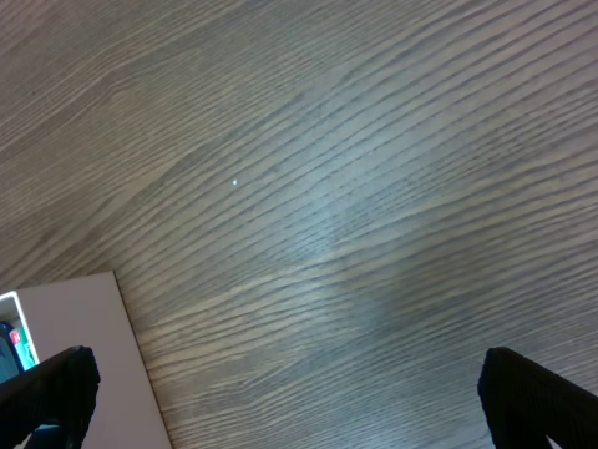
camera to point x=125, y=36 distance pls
13.8 inches

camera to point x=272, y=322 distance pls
12.9 inches

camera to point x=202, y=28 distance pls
13.2 inches

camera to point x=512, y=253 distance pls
11.5 inches

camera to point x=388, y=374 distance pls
12.2 inches

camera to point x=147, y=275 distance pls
13.8 inches

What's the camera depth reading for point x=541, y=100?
11.3 inches

